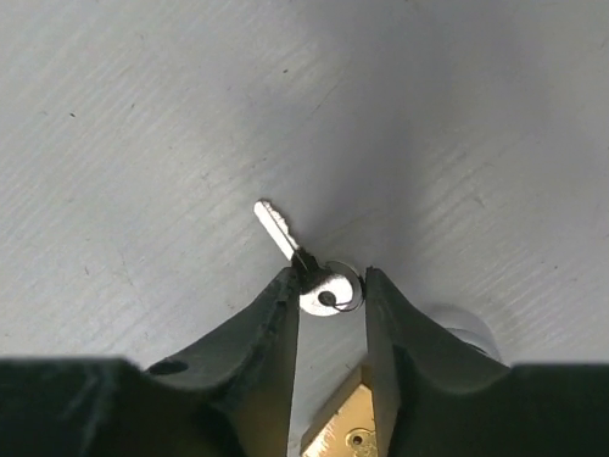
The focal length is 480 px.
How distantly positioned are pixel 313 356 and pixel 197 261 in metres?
0.051

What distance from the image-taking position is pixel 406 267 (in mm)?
148

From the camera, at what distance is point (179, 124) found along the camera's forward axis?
0.454 feet

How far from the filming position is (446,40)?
12.1 cm

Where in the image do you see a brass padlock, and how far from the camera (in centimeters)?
(353,455), 16.0 centimeters

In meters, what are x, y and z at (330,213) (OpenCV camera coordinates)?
(0.008, -0.004, 0.144)

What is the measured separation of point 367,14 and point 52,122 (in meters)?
0.096

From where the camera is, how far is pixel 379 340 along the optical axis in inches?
3.93

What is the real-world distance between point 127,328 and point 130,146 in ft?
0.213

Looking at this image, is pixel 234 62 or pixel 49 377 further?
pixel 234 62

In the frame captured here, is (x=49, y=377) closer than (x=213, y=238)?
Yes

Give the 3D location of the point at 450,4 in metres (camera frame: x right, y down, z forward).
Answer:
(0.037, -0.058, 0.118)

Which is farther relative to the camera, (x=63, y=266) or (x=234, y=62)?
(x=63, y=266)

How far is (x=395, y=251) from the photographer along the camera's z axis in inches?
5.75

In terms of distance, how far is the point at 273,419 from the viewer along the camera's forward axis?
0.088 meters

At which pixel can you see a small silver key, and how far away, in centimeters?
(306, 269), 15.0 centimeters

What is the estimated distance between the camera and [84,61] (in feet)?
0.441

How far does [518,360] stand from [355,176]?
3.35 inches

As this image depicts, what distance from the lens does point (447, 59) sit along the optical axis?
0.123 m
